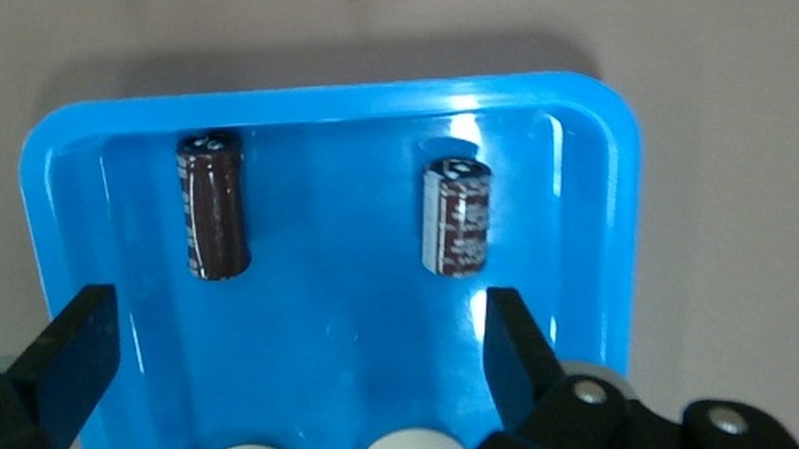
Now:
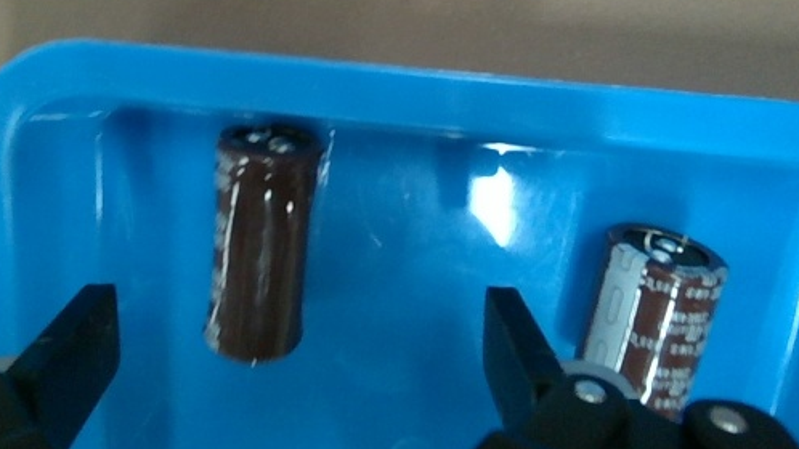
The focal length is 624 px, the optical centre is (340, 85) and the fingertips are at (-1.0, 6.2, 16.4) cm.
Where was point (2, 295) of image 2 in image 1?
[58, 264]
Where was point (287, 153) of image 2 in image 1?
[219, 149]
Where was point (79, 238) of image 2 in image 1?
[99, 221]
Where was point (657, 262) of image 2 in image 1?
[448, 179]
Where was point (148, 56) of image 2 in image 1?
[123, 106]
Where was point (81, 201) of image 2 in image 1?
[97, 198]
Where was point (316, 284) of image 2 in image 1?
[256, 225]
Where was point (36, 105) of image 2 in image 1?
[59, 146]
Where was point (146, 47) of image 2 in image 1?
[121, 101]
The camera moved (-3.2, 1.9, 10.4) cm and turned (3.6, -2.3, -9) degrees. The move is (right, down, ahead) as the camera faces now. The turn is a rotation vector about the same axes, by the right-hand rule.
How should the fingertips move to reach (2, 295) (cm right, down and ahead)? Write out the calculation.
Same point in image 1: (58, 264)
Lens distortion: small
Without the rotation = (58, 264) rotated by (-3.6, 2.3, 9) degrees = (55, 259)
Disparity in x = 55 − 2 = 53 px
Pixels from centre = 55 − 340 = -285 px
Depth = (focal length × move right − pixels from centre × move ahead) / disparity = (624 × (-3.2) − (-285) × 10.4) / 53 = (-1996.8 − (-2964)) / 53 = 967.2 / 53 = 18.2 cm
Right of the camera = (x − centre x) × depth / focal length = (2 − 340) × 18.2 / 624 = -9.9 cm
Down from the camera = (y − centre y) × depth / focal length = (295 − 85) × 18.2 / 624 = 6.1 cm
Offset = (right, down, depth) − fingertips = (-9.9, 6.1, 18.2) − (-1.0, 6.2, 16.4) = (-8.9, -0.1, 1.8) cm
Would the fingertips close on that exact spot? no
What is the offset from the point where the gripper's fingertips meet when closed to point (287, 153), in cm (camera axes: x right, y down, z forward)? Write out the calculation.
Same point in image 1: (219, 149)
Lens distortion: small
Without the rotation = (219, 149) rotated by (-3.6, 2.3, 9) degrees = (232, 170)
Disparity in x = 232 − 287 = -55 px
Pixels from centre = 232 − 340 = -108 px
Depth = (focal length × move right − pixels from centre × move ahead) / disparity = (624 × (-3.2) − (-108) × 10.4) / (-55) = (-1996.8 − (-1123.2)) / (-55) = -873.6 / (-55) = 15.9 cm
Right of the camera = (x − centre x) × depth / focal length = (287 − 340) × 15.9 / 624 = -1.4 cm
Down from the camera = (y − centre y) × depth / focal length = (153 − 85) × 15.9 / 624 = 1.7 cm
Offset = (right, down, depth) − fingertips = (-1.4, 1.7, 15.9) − (-1.0, 6.2, 16.4) = (-0.4, -4.5, -0.5) cm
Would the fingertips close on that exact spot? no
